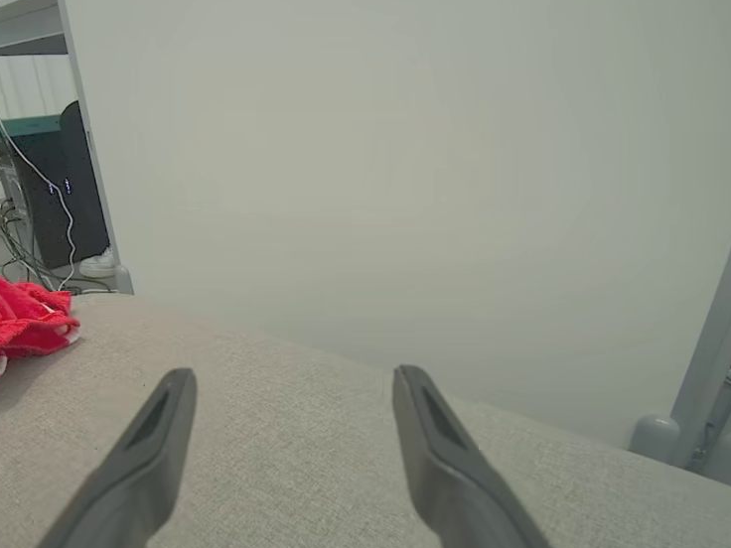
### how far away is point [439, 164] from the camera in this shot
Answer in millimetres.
595 millimetres

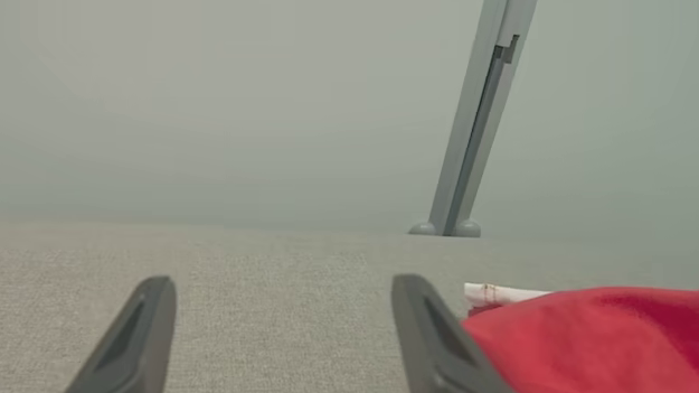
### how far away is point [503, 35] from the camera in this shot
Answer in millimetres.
737 millimetres

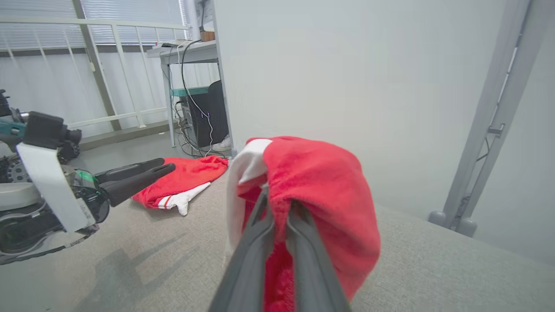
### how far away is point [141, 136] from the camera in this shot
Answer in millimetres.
2316 millimetres

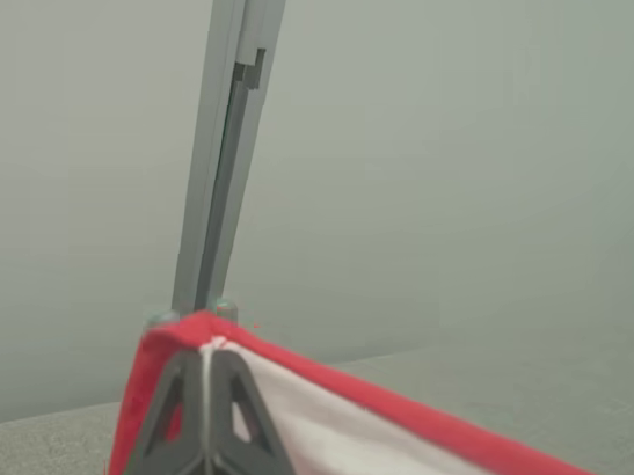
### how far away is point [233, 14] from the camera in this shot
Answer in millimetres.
507 millimetres

